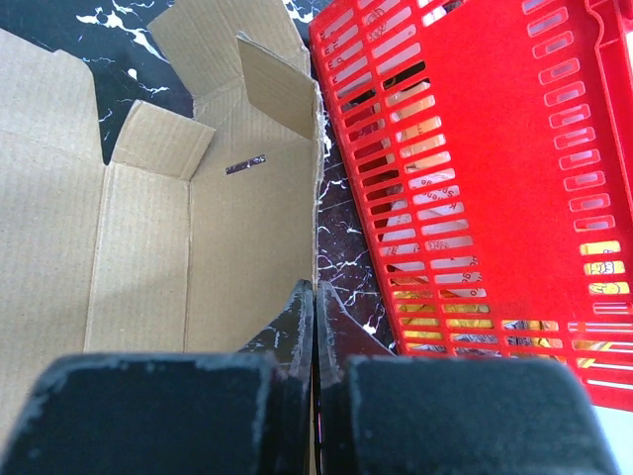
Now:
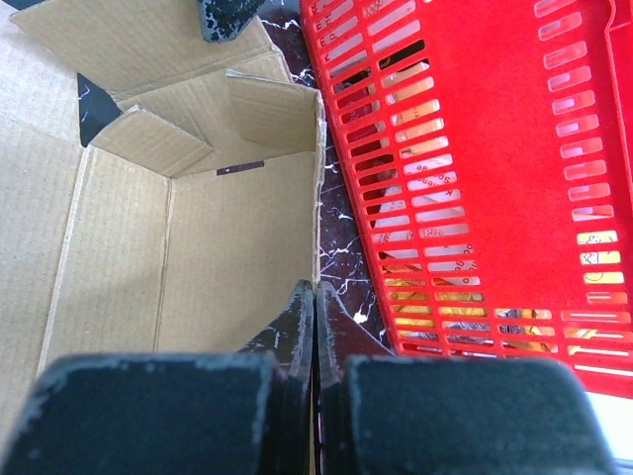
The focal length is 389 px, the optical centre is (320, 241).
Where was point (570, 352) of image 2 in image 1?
[578, 365]
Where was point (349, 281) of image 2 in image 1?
[357, 293]
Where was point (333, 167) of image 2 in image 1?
[342, 183]
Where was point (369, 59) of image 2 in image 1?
[374, 80]
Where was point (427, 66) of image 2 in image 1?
[429, 85]
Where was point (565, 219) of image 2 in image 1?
[567, 230]
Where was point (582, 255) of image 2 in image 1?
[585, 266]
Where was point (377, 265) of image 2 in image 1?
[385, 278]
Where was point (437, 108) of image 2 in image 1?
[439, 125]
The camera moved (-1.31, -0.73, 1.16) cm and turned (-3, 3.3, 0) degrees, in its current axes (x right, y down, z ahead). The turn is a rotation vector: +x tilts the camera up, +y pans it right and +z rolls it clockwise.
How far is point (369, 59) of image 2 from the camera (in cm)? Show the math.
Match in image 1: (374, 80)
Lens distortion: small
With the camera's turn undone = (374, 80) rotated by (3, -3.3, 0) degrees = (352, 57)
Parallax in x = 352 - 369 = -17 px
Pixels from centre = 352 - 320 = 32 px
Depth = (focal length * move right - pixels from centre * move ahead) / parallax = (389 * (-1.31) - 32 * 1.16) / (-17) = (-509.59 - 37.12) / (-17) = -546.71 / (-17) = 32.2 cm
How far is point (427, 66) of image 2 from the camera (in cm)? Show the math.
Match in image 1: (429, 85)
Lens distortion: small
With the camera's turn undone = (429, 85) rotated by (3, -3.3, 0) degrees = (407, 63)
Parallax in x = 407 - 427 = -20 px
Pixels from centre = 407 - 320 = 87 px
Depth = (focal length * move right - pixels from centre * move ahead) / parallax = (389 * (-1.31) - 87 * 1.16) / (-20) = (-509.59 - 100.92) / (-20) = -610.51 / (-20) = 30.5 cm
